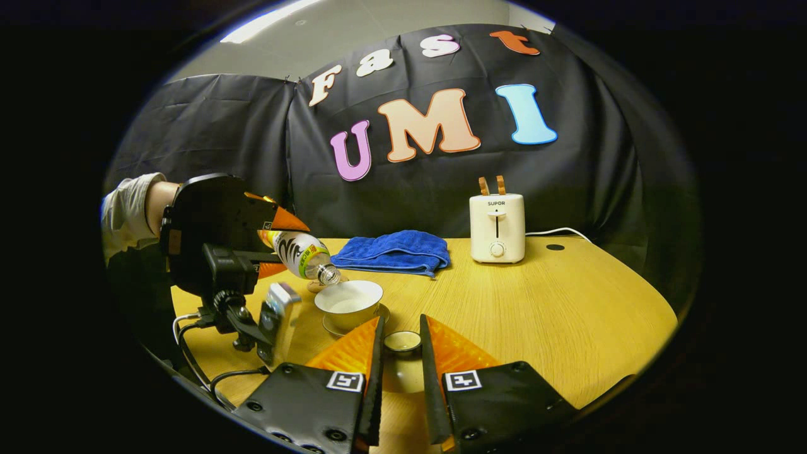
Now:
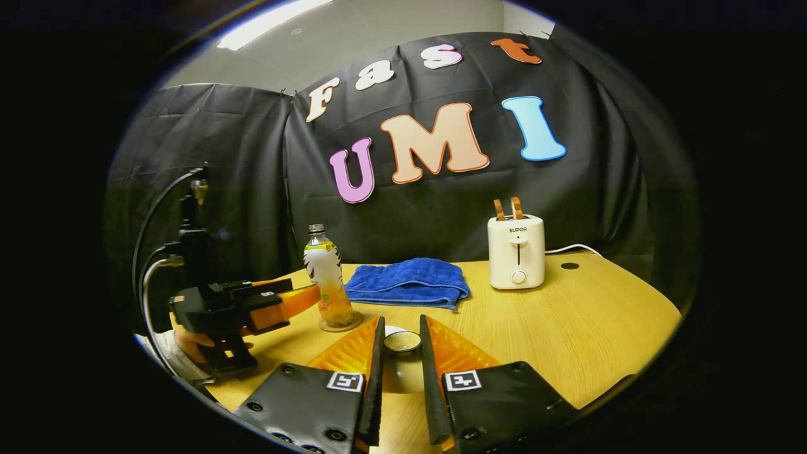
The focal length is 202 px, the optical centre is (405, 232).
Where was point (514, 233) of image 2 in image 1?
[492, 206]
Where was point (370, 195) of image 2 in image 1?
[367, 173]
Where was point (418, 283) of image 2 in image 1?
[402, 251]
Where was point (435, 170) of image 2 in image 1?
[428, 150]
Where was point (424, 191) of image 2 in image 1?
[418, 170]
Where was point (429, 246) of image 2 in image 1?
[421, 222]
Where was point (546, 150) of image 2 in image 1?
[537, 135]
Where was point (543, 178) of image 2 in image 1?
[533, 161]
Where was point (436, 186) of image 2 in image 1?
[429, 166]
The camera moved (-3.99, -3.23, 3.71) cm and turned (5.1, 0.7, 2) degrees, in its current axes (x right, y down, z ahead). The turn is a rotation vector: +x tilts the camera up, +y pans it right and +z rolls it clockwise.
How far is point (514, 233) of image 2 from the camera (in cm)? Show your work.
Same point in image 1: (492, 206)
Lens distortion: too large to triangulate
Estimated depth ≈ 35.0 cm
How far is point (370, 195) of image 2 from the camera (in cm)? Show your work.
Same point in image 1: (367, 173)
Lens distortion: too large to triangulate
Estimated depth ≈ 81.9 cm
